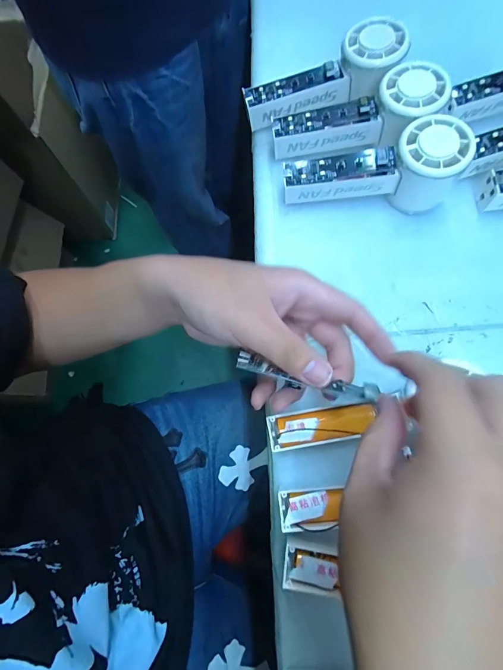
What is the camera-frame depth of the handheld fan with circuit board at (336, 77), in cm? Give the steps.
Opposite edges: (250, 125), (407, 33)
Real size across the line of sight ≈ 17.4 cm
Size in pixels = √((407 − 250)² + (125 − 33)²) = 182 px
Focal length ≈ 340 px
Depth = focal length × real size / size in pixels = 340 × 17.4 / 182 = 32.5 cm
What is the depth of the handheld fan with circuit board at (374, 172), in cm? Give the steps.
Opposite edges: (284, 203), (475, 138)
Real size across the line of sight ≈ 17.6 cm
Size in pixels = √((475 − 284)² + (203 − 138)²) = 202 px
Depth = focal length × real size / size in pixels = 340 × 17.6 / 202 = 29.6 cm
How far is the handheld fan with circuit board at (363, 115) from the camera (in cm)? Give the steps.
Opposite edges: (275, 159), (450, 81)
Real size across the line of sight ≈ 17.6 cm
Size in pixels = √((450 − 275)² + (159 − 81)²) = 192 px
Depth = focal length × real size / size in pixels = 340 × 17.6 / 192 = 31.2 cm
